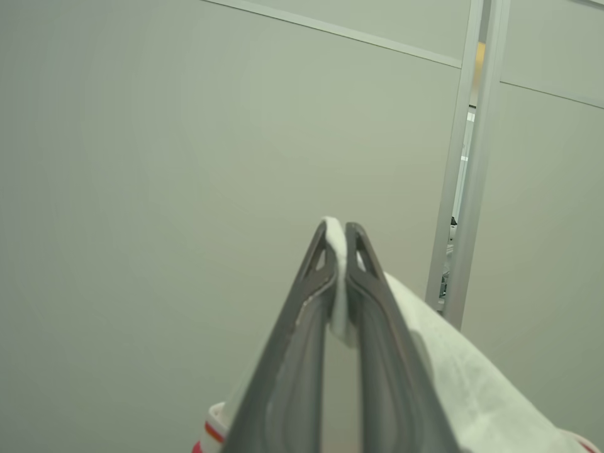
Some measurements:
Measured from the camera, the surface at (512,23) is 56.5 cm away.
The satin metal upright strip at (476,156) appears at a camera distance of 58.4 cm.
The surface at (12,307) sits 55.1 cm from the camera.
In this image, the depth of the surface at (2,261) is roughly 55.0 cm.
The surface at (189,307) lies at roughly 56.8 cm from the camera.
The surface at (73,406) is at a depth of 55.7 cm.
